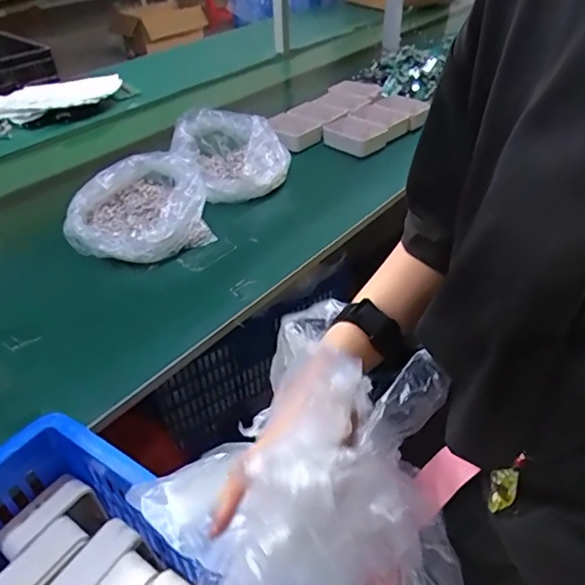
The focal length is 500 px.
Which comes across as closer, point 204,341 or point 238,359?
point 204,341

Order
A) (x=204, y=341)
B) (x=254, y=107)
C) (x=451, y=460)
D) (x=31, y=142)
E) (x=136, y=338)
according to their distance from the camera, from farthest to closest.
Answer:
1. (x=254, y=107)
2. (x=31, y=142)
3. (x=136, y=338)
4. (x=204, y=341)
5. (x=451, y=460)

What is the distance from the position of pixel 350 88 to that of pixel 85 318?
0.893 metres

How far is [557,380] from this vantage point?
212 millimetres

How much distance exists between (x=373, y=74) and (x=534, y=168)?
1259 millimetres

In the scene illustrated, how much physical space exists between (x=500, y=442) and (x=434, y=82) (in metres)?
1.238

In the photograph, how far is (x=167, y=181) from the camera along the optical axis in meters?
0.958

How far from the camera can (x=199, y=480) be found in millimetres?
319

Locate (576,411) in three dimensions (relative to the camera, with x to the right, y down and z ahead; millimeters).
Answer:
(116, 49, 206)

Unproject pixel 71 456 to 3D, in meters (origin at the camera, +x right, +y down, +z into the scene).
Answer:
(-0.239, 0.177, 0.542)

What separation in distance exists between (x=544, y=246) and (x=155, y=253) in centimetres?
69.3

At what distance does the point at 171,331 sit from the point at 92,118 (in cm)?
77.5

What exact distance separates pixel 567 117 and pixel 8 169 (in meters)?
1.265

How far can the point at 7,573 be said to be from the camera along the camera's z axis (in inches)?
19.11

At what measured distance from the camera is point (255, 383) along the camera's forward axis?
4.284 feet

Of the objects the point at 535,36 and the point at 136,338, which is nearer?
the point at 535,36

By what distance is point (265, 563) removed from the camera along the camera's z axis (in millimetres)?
306

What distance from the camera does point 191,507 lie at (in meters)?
0.313

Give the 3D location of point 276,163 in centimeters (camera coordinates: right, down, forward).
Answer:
(-3.2, -25.2, 98.6)

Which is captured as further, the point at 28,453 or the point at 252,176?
the point at 252,176

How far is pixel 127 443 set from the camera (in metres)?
1.137

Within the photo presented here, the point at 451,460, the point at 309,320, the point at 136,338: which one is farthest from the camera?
the point at 136,338

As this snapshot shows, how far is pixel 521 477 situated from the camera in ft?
0.805
